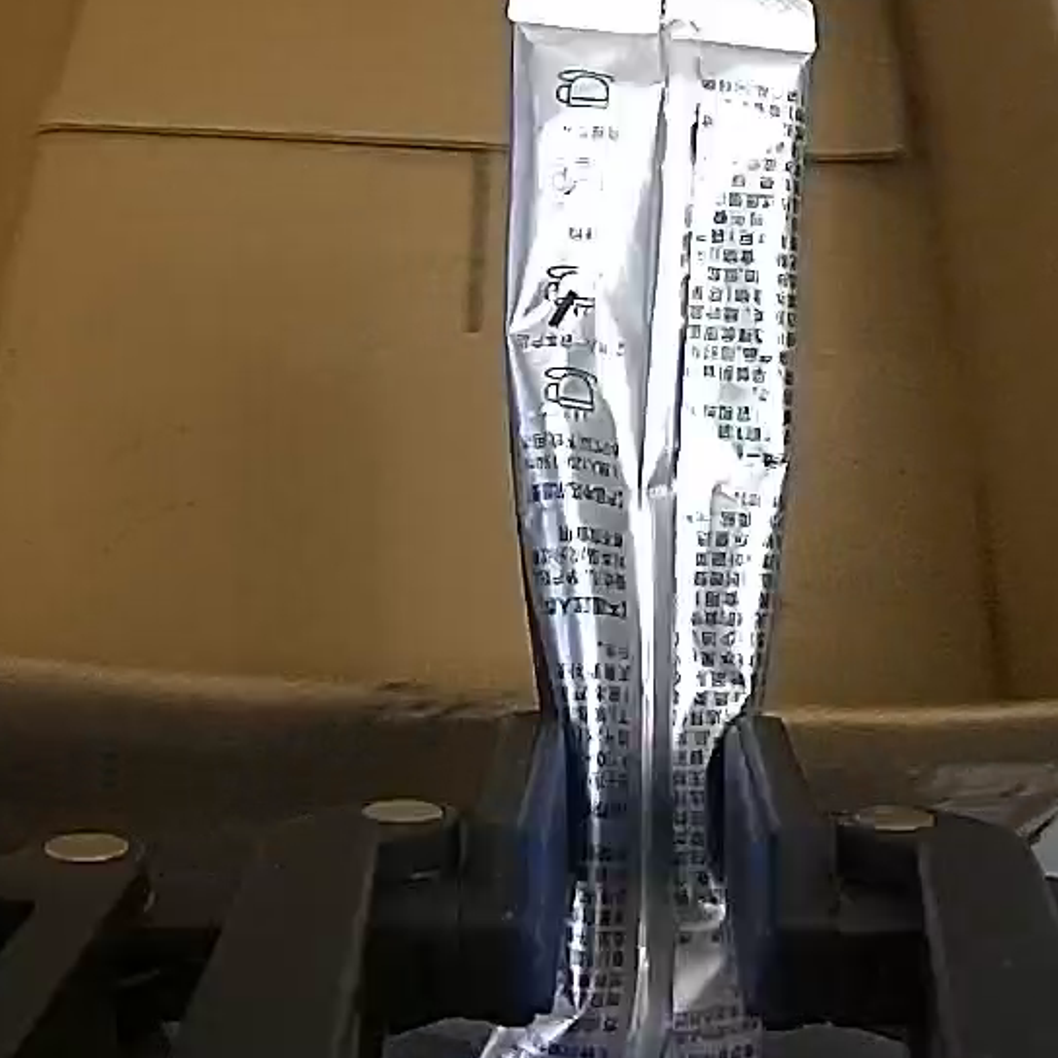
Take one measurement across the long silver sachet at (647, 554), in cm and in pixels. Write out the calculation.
Real size ≈ 2.8 cm
Opposite edges: (522, 548), (778, 562)
Size in pixels = √((778 - 522)² + (562 - 548)²) = 256 px
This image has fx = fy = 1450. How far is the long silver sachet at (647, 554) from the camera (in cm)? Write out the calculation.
Distance = focal length × real size / size in pixels = 1450 × 2.8 / 256 = 15.9 cm
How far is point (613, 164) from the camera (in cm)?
16.7
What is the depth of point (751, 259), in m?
0.167
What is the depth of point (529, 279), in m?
0.163
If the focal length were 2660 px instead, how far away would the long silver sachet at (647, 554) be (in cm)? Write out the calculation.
Distance = focal length × real size / size in pixels = 2660 × 2.8 / 256 = 29.1 cm
